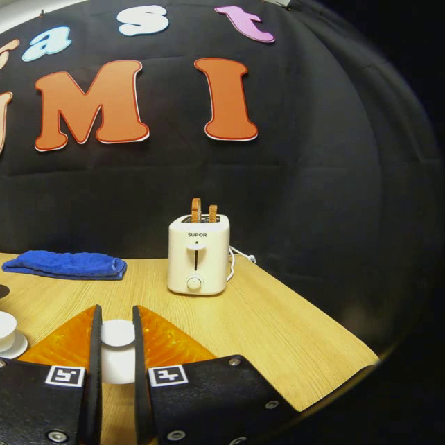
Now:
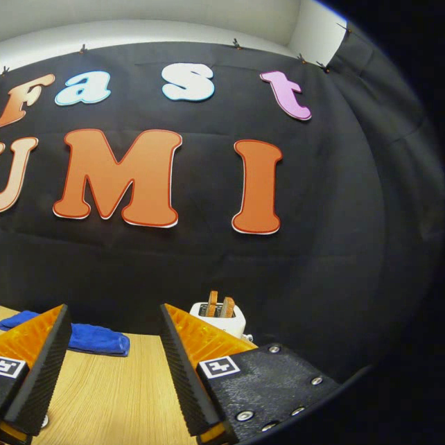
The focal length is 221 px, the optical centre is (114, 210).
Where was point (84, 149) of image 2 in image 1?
[53, 89]
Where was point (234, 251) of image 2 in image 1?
[214, 159]
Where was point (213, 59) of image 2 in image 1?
[167, 0]
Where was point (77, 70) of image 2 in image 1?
[39, 30]
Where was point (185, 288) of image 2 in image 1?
[171, 199]
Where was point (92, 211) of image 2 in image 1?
[69, 139]
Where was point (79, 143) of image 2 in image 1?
[48, 86]
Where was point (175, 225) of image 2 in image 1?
[147, 138]
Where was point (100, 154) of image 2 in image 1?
[68, 90]
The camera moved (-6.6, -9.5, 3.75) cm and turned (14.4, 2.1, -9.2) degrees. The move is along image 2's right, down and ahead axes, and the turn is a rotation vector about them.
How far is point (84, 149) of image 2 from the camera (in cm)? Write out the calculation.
In image 1: (53, 89)
Lens distortion: too large to triangulate
Depth ≈ 67.6 cm
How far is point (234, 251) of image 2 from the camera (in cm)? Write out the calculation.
In image 1: (214, 159)
Lens distortion: too large to triangulate
Depth ≈ 49.6 cm
